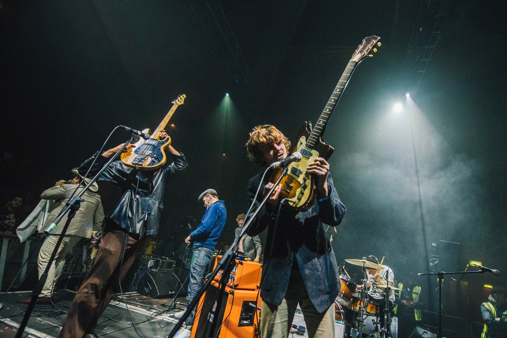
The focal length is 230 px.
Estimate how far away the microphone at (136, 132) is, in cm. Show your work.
Edges: (118, 125), (149, 135)
Real size across the view ≈ 35.5 cm
Size in the image = √((149 - 118)² + (135 - 125)²) = 33 px
Depth = focal length · real size / size in the image = 230 · 35.5 / 33 = 247.4 cm
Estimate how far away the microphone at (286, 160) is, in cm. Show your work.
Edges: (271, 168), (300, 153)
Real size across the view ≈ 21.1 cm
Size in the image = √((300 - 271)² + (168 - 153)²) = 33 px
Depth = focal length · real size / size in the image = 230 · 21.1 / 33 = 147.1 cm
